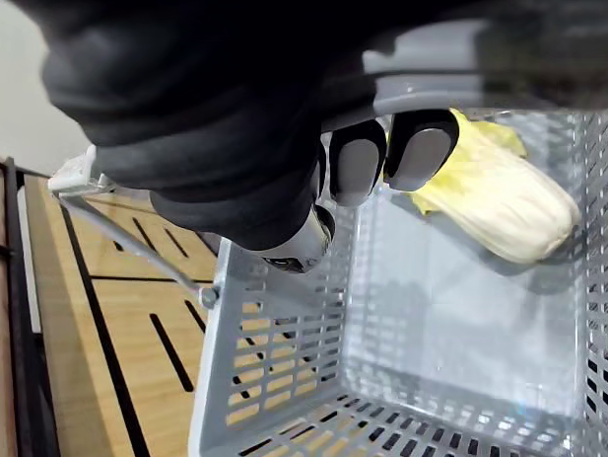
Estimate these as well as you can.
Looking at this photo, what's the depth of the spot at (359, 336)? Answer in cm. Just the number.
35.7
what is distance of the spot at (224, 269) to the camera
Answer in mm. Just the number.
253
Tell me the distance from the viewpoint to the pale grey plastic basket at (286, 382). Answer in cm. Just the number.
29.9
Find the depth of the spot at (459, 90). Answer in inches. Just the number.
2.6
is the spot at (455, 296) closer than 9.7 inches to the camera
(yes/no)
No
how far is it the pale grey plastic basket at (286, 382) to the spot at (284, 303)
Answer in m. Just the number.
0.080
